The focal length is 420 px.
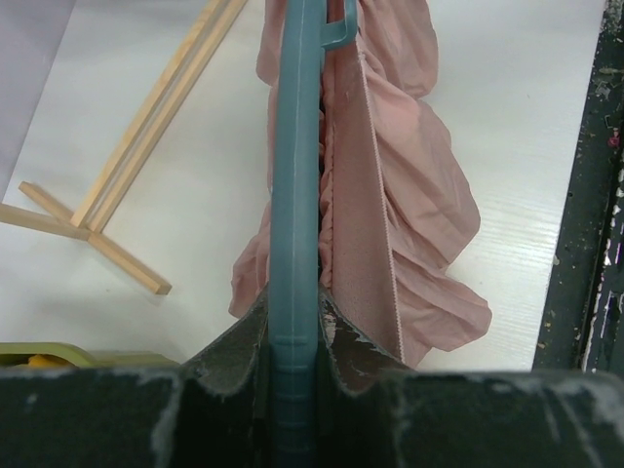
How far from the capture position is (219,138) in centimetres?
52.0

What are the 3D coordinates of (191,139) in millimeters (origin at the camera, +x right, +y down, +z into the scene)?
(-153, -119, 530)

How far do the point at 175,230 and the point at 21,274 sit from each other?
239 millimetres

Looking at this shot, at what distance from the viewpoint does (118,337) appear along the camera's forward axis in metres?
0.50

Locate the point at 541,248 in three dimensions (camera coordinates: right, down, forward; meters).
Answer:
(0.221, 0.014, 0.411)

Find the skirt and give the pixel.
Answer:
[399,195]

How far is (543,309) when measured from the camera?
0.40 metres

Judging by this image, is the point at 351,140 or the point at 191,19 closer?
the point at 351,140

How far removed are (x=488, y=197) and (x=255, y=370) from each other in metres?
0.41

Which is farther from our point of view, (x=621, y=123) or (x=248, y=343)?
(x=621, y=123)

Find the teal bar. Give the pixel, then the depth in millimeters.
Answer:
[294,195], 101 millimeters

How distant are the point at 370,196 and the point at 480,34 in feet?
1.32

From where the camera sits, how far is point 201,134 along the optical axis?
528mm

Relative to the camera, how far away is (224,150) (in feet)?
1.69

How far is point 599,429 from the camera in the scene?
0.109ft

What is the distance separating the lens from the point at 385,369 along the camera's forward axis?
7.6 centimetres

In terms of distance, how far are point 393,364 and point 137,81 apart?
600mm

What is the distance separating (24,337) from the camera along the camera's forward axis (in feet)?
1.76

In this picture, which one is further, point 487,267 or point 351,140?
point 487,267
